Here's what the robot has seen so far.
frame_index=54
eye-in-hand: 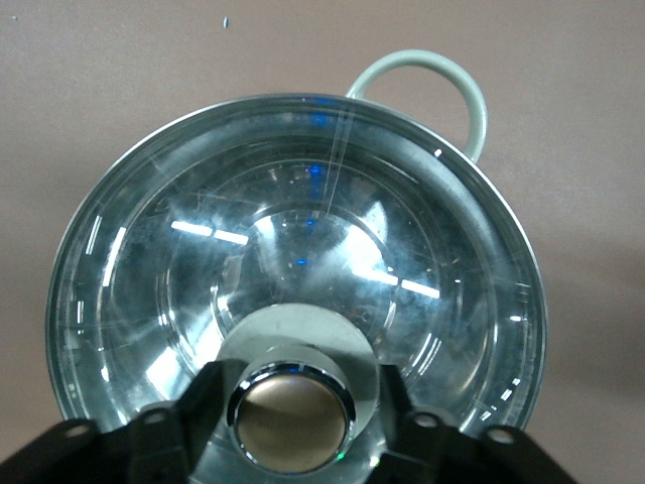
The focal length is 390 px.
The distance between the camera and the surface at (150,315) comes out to 21.9 centimeters.
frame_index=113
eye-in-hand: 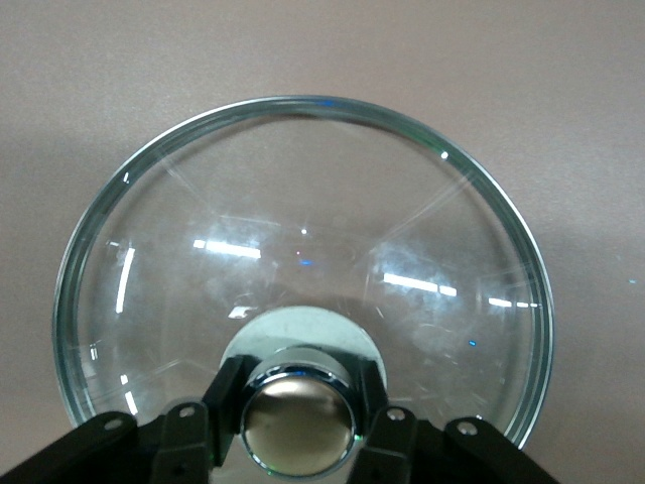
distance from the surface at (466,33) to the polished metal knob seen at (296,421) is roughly 18.4 centimeters
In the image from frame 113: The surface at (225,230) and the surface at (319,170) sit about 5.5 centimeters from each other.
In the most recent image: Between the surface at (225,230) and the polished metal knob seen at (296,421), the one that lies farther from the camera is the surface at (225,230).
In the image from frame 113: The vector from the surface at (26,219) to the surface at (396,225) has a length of 18.6 centimeters.
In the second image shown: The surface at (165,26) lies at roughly 18.3 centimeters from the camera.
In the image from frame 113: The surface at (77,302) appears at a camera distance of 19.7 centimeters.
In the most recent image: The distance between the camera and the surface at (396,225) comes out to 18.6 centimeters.
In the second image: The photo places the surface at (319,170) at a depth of 19.0 centimeters.
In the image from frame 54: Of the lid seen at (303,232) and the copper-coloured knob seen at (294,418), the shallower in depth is the copper-coloured knob.
